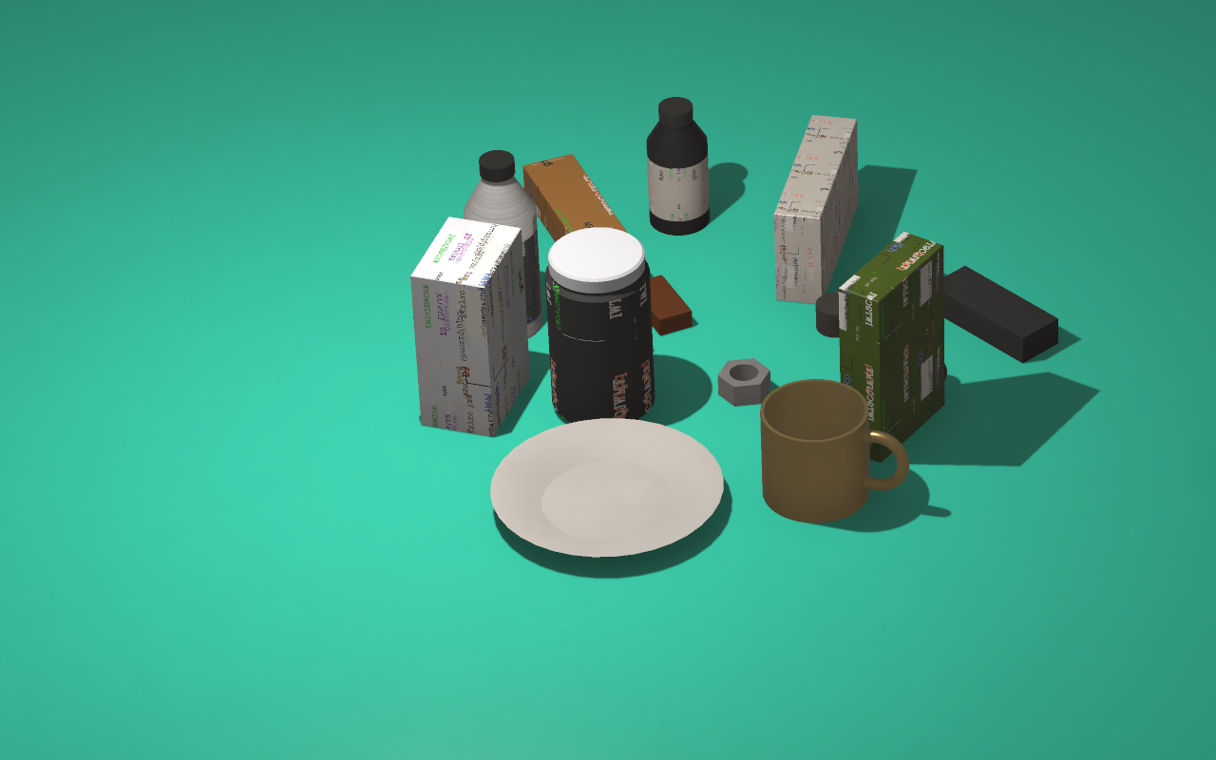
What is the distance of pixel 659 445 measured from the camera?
445.2 centimetres

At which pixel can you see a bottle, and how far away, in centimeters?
(677, 170), 468.8 centimeters

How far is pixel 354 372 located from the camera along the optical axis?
457.6 centimetres

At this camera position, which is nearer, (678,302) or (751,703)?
(751,703)

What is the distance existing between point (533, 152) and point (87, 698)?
83.9 centimetres

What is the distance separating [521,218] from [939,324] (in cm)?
36.9

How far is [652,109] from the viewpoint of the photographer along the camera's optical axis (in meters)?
4.897

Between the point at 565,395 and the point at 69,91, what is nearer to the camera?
the point at 565,395

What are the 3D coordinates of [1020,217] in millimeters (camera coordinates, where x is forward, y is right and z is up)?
(4730, 362, 143)

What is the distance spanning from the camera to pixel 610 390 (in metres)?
4.465

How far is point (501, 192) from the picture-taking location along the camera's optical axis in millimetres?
4531

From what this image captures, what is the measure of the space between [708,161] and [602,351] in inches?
13.10

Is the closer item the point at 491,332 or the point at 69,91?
the point at 491,332

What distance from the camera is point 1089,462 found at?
4431mm

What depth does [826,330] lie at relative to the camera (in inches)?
180.64

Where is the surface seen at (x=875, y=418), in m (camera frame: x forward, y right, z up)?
(4.417, 0.219, -0.031)

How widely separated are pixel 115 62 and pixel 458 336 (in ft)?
2.296

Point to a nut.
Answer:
(744, 382)

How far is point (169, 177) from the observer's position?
15.870ft
